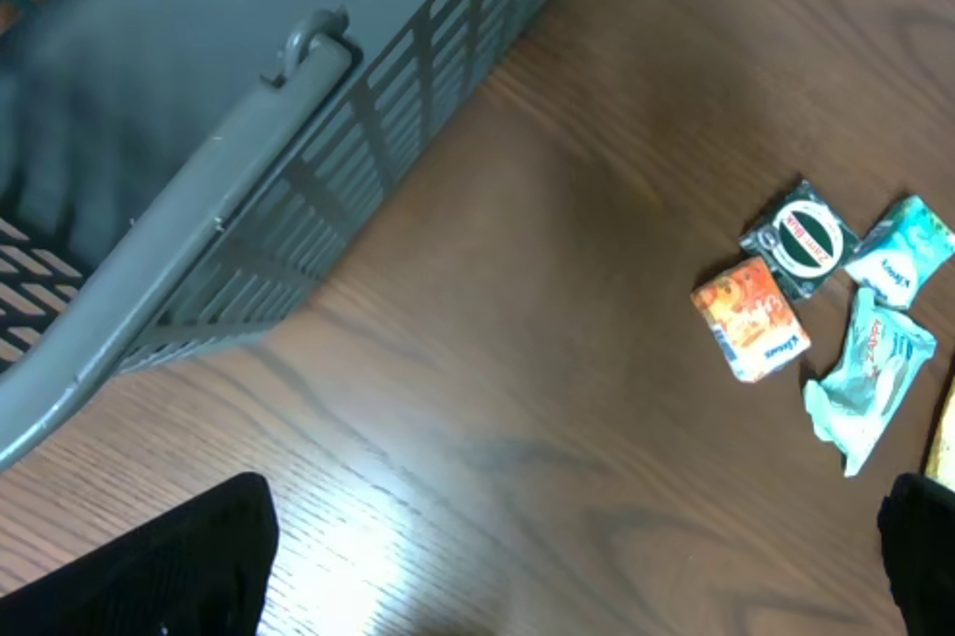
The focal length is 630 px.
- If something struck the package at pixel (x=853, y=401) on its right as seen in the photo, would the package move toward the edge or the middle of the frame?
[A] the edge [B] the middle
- B
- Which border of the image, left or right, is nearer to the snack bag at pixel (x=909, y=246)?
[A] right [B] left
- A
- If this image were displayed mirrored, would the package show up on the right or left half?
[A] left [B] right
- A
